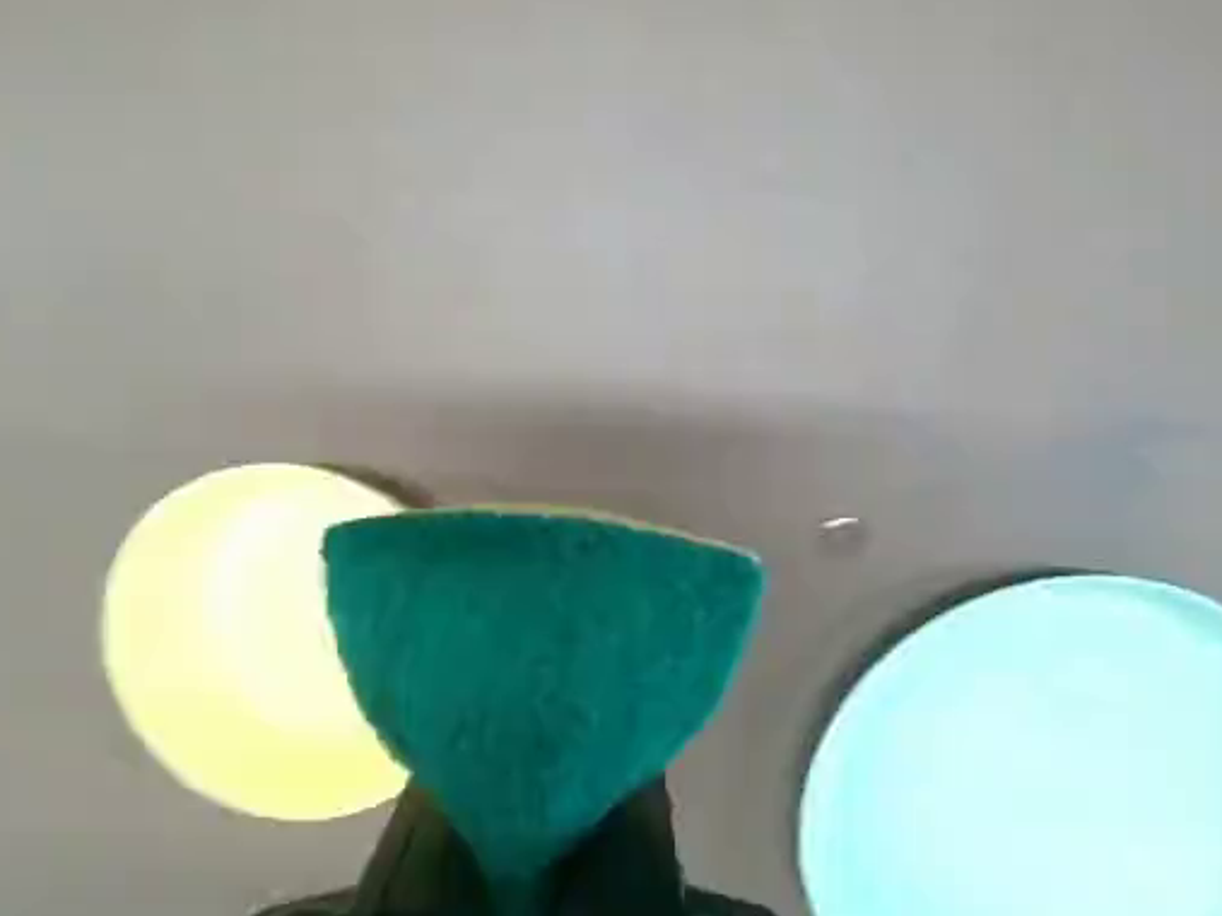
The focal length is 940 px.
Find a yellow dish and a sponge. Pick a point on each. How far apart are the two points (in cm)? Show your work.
Yellow dish: at (242, 639), depth ≈ 33.7 cm
Sponge: at (541, 661), depth ≈ 12.0 cm
Difference across the image ≈ 12.3 cm
Depth difference = 33.7 − 12.0 = 21.7 cm
Distance = √(difference across the image² + depth difference²) = √(12.3² + 21.7²) = 24.9 cm
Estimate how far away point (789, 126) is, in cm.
30.0
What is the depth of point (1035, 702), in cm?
32.8
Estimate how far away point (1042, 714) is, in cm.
32.9
